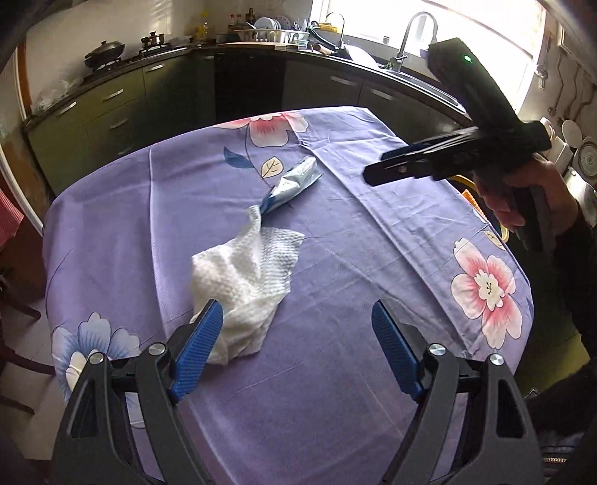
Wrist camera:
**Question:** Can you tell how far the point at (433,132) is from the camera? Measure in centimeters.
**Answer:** about 66.3cm

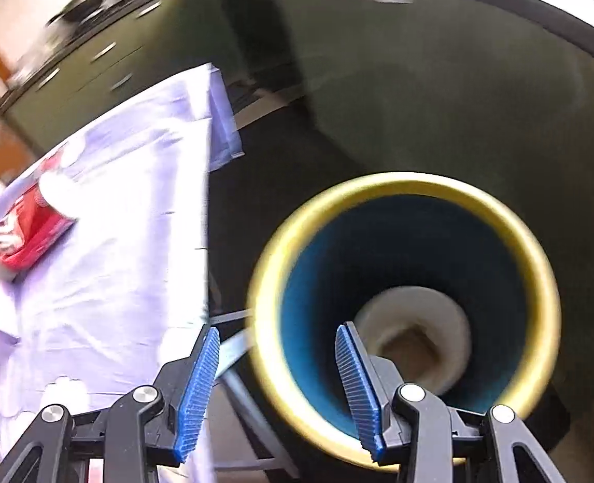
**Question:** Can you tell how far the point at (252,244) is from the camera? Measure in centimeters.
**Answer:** about 109.1cm

